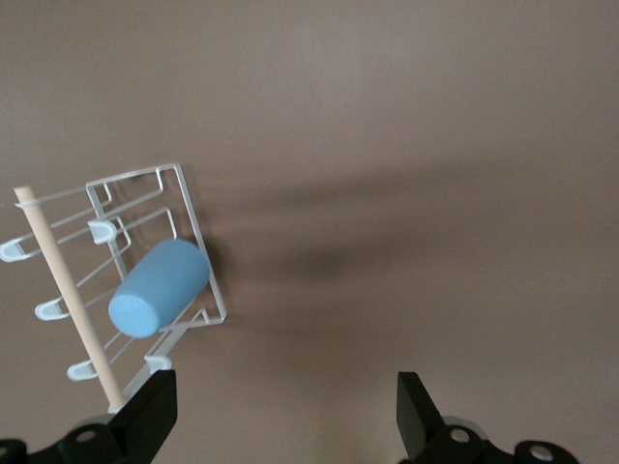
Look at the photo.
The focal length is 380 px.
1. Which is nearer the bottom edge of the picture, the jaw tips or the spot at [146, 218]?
the jaw tips
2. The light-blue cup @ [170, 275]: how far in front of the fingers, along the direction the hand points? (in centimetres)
24.2 centimetres
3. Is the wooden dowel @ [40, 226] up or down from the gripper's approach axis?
up
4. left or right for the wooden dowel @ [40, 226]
left
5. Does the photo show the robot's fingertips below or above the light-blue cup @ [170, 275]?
below
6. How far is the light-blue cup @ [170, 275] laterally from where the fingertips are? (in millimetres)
left 144 millimetres
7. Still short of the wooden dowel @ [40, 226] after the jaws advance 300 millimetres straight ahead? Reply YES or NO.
NO
